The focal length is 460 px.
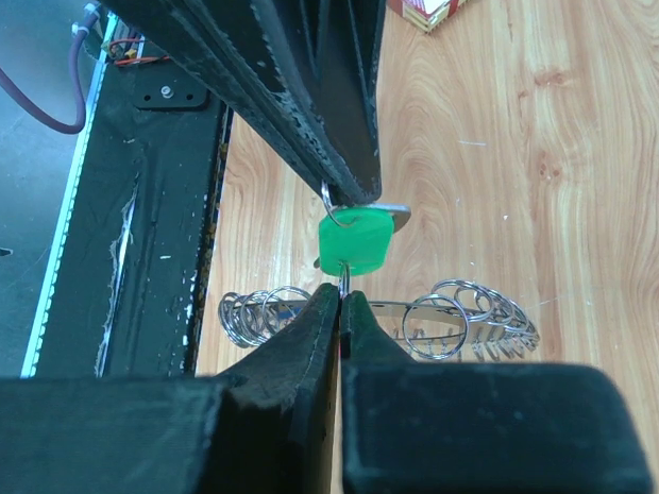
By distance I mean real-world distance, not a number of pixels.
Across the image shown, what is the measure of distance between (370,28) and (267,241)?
27.7cm

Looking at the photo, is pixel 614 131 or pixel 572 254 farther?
pixel 614 131

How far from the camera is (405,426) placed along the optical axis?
0.103ft

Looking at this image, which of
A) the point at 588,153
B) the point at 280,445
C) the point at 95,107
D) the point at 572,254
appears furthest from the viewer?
the point at 95,107

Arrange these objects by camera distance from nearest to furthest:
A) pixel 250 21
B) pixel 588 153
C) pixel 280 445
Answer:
pixel 280 445, pixel 250 21, pixel 588 153

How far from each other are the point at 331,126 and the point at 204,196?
12.38 inches

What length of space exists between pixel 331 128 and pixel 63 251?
14.57 inches

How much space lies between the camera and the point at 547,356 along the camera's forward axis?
1.059 feet

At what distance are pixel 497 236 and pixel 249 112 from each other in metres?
0.29

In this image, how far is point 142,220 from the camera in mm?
397

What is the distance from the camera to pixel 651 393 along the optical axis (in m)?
0.31

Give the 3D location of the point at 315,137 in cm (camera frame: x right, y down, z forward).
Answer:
(-0.3, -2.4, 10.1)

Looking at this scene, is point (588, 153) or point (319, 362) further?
point (588, 153)

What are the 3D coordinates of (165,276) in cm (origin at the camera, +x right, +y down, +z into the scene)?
(-13.3, 2.4, 38.1)

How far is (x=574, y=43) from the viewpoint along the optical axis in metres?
0.40

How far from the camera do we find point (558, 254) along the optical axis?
343mm

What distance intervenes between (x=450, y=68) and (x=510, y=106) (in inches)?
2.58

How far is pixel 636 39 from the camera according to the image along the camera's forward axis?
1.275 feet

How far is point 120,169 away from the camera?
0.41m

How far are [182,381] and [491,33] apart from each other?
18.06 inches

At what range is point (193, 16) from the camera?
0.08 meters

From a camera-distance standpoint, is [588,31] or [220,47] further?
[588,31]

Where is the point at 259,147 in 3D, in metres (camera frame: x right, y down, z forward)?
(-0.060, -0.088, 0.405)
